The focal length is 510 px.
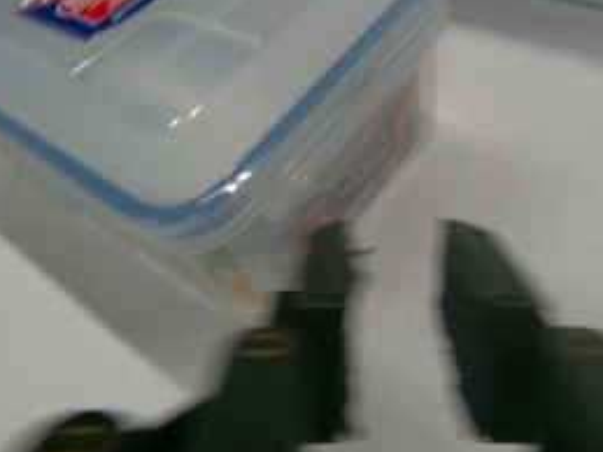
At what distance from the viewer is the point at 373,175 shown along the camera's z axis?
174mm

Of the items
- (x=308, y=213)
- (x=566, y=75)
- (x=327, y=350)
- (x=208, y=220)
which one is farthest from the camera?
(x=566, y=75)

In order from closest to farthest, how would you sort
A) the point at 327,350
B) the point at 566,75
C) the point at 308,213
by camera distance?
the point at 327,350, the point at 308,213, the point at 566,75

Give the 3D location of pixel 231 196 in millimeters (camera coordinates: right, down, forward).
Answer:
(-16, -7, 121)

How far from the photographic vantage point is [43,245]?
0.707ft

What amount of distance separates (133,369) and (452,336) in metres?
0.12

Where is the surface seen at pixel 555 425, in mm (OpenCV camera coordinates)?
(33, 26, 62)

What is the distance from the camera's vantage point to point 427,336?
6.00 inches

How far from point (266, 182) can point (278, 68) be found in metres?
0.03

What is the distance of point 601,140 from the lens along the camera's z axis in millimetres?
176

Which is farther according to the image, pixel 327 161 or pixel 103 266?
pixel 103 266

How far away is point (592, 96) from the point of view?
0.615 feet

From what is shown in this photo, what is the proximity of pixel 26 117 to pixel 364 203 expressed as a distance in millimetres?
106

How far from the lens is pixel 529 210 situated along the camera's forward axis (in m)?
0.17

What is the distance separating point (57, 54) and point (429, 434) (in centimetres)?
15.8

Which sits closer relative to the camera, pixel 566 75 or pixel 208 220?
pixel 208 220

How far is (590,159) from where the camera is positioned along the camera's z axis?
172 mm

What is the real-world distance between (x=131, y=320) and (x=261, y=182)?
0.294ft

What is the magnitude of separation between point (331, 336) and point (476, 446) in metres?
0.08

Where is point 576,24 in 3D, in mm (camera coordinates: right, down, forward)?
(120, -88, 211)

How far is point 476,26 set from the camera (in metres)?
0.22

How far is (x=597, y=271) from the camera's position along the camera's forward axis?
0.493 feet

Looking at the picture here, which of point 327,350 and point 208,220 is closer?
point 327,350
